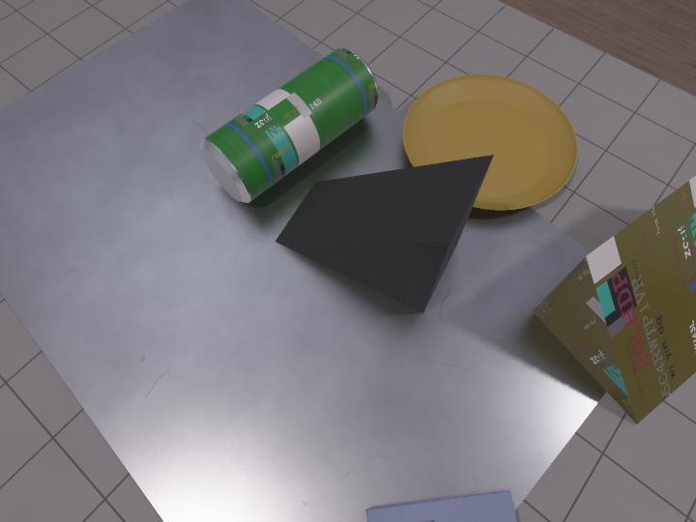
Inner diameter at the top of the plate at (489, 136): 13cm
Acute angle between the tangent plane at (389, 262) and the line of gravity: 0 deg
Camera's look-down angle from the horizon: 64 deg
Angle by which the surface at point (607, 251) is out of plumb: 47 deg
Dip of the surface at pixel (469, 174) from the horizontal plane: 41 deg
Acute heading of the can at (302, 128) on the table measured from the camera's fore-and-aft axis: 48 deg
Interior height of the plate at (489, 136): 1cm
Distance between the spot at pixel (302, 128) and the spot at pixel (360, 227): 9cm
